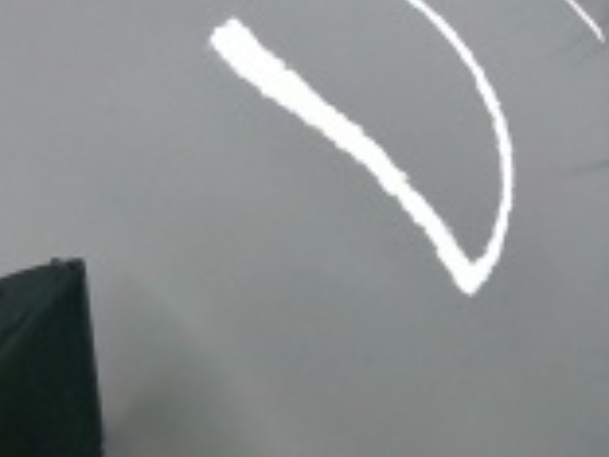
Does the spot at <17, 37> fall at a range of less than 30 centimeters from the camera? yes
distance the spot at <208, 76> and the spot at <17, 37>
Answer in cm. 4
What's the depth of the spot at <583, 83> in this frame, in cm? 12
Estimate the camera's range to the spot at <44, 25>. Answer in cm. 16
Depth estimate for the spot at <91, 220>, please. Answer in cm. 13
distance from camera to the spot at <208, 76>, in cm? 15
